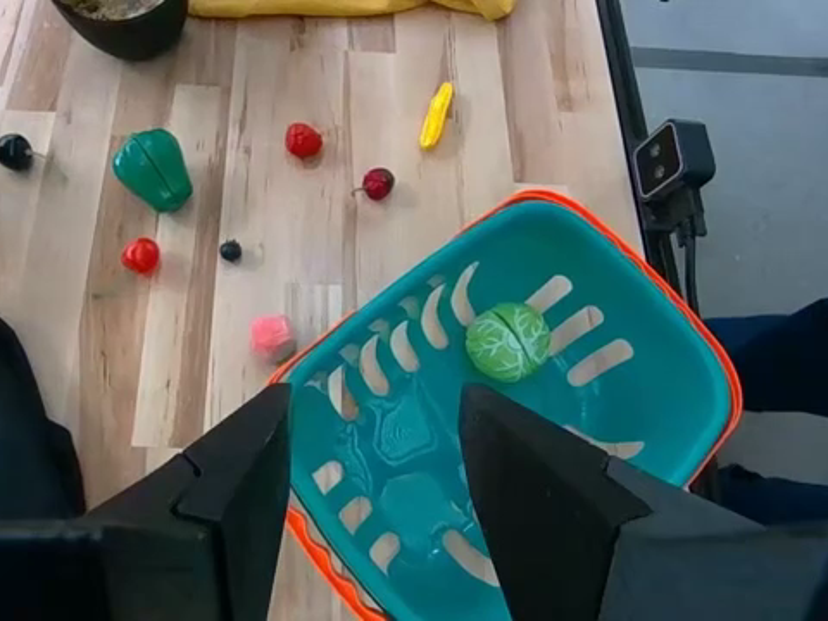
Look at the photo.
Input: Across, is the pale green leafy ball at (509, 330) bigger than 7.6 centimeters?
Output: Nope
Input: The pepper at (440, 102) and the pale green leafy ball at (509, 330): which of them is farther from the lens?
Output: pepper
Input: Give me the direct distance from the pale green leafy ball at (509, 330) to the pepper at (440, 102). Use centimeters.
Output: 19.3
